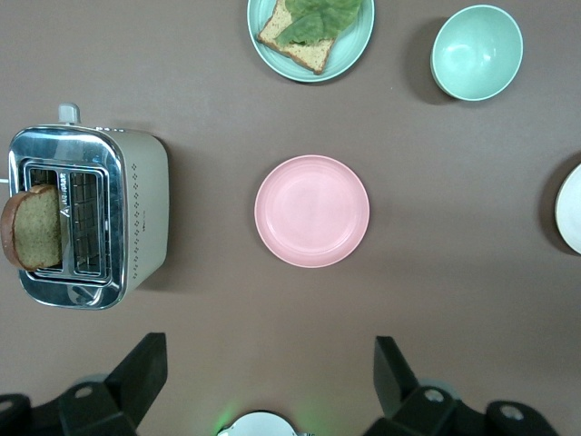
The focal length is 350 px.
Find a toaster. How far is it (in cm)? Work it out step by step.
Pixel: (107, 172)
Opposite edges: (88, 127), (88, 309)
Apparent size = 309 - 127 = 182 px
True size ≈ 25.1 cm
Distance = focal length × true size / apparent size = 350 × 25.1 / 182 = 48.3 cm
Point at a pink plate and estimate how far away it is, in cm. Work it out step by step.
Pixel: (311, 208)
Opposite edges: (272, 171), (351, 251)
Apparent size = √((351 - 272)² + (251 - 171)²) = 112 px
True size ≈ 19.9 cm
Distance = focal length × true size / apparent size = 350 × 19.9 / 112 = 62.2 cm
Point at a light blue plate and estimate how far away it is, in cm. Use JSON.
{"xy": [351, 41], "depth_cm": 56.5}
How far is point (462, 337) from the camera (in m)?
0.674
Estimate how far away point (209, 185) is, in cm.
62.6
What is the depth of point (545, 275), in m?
0.646
